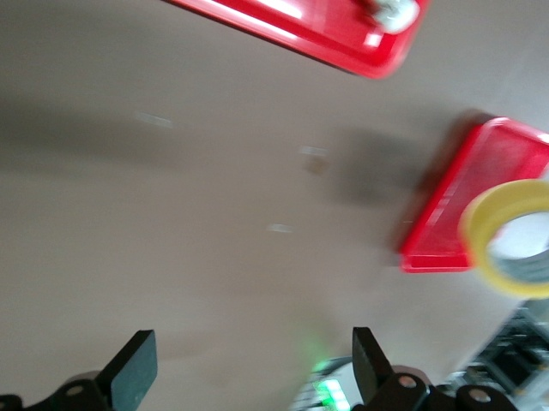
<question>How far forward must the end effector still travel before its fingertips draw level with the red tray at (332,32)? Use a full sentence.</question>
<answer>To be level with the red tray at (332,32), the gripper must still advance 9.5 inches.</answer>
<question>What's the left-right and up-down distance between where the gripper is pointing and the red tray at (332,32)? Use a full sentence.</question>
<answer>Centering the claw on the red tray at (332,32) means moving it 2.9 inches right and 9.7 inches up.</answer>
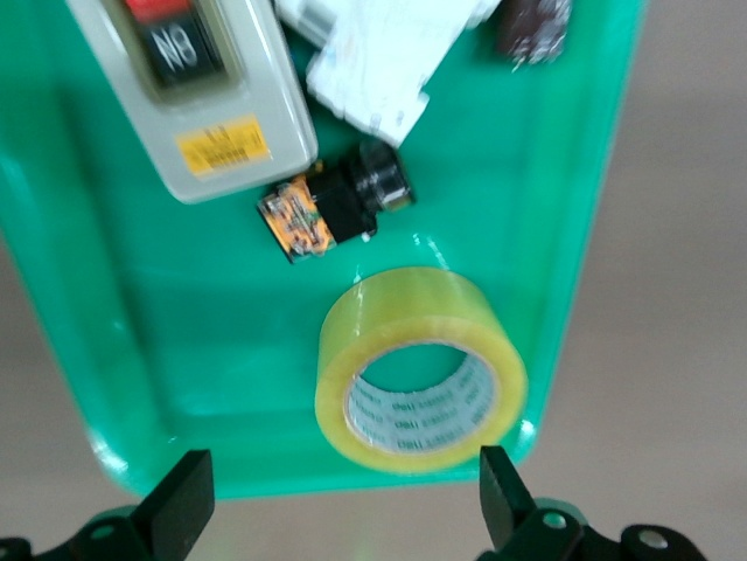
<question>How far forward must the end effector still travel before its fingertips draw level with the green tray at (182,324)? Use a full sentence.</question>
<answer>To be level with the green tray, the gripper must still advance 3.7 inches.</answer>
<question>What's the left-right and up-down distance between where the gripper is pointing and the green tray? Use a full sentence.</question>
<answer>Centering the claw on the green tray means moving it 3.9 inches left and 1.3 inches up.</answer>
